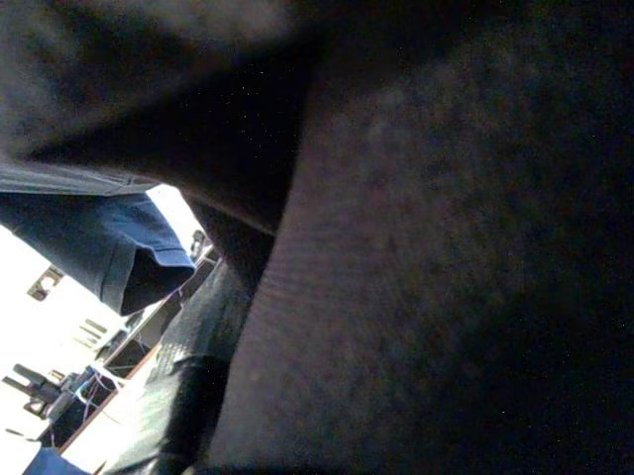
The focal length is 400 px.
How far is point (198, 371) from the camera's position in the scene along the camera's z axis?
58 millimetres

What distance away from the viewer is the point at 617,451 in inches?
1.96

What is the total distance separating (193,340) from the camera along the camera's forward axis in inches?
2.41

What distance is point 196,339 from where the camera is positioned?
0.200 feet

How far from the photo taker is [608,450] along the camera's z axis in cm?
5.0
